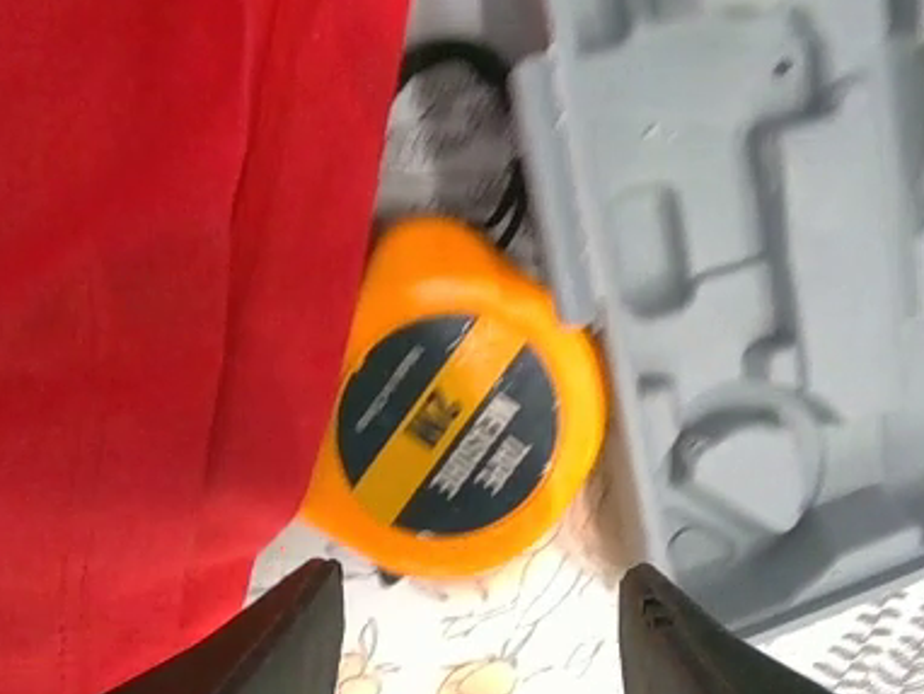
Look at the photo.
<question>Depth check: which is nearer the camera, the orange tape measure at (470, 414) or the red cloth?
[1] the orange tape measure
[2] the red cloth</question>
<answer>2</answer>
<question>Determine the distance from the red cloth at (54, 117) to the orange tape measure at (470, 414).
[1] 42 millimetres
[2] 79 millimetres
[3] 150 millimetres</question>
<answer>2</answer>
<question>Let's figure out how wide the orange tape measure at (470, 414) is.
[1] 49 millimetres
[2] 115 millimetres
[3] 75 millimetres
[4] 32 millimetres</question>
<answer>1</answer>
